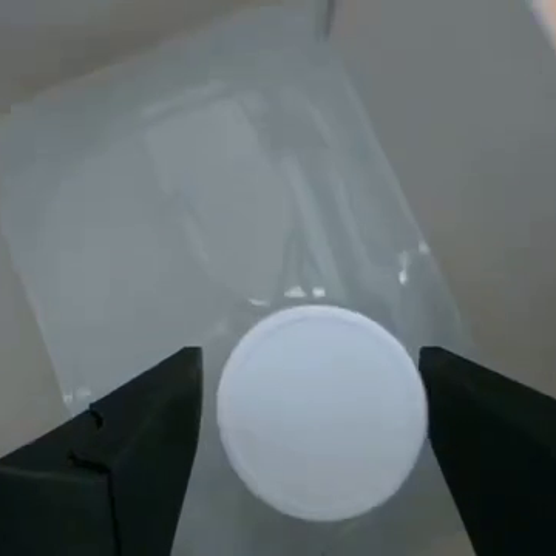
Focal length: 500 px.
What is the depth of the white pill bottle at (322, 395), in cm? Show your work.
Real size ≈ 3.5 cm
Opposite edges: (322, 306), (322, 521)
Apparent size = 521 − 306 = 215 px
Depth = focal length × real size ÷ apparent size = 500 × 3.5 ÷ 215 = 8.1 cm
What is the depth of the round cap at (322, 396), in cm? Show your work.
Real size ≈ 3.5 cm
Opposite edges: (322, 306), (322, 521)
Apparent size = 521 − 306 = 215 px
Depth = focal length × real size ÷ apparent size = 500 × 3.5 ÷ 215 = 8.1 cm
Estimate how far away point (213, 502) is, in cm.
14.9
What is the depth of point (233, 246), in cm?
15.8
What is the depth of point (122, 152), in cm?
16.5
